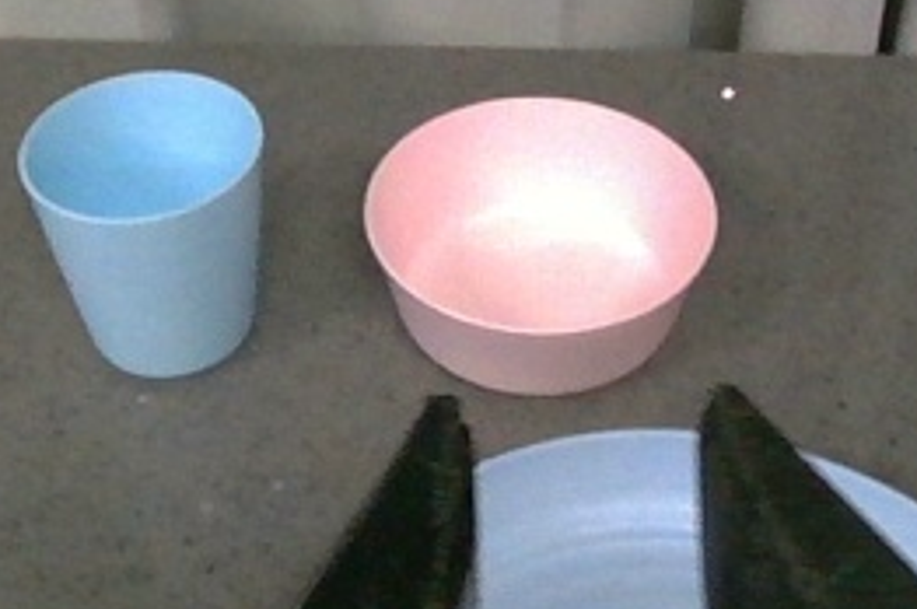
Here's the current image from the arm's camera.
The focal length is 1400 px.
Suppose the cup gets nudged to the right in the picture; would it end up more centred?
yes
When the cup is dragged toward the photo's centre, which side of it leads, right or left?
right
Right or left: which direction should I push the plate at [617, 526] to widen its gap from the photo's centre line?
right
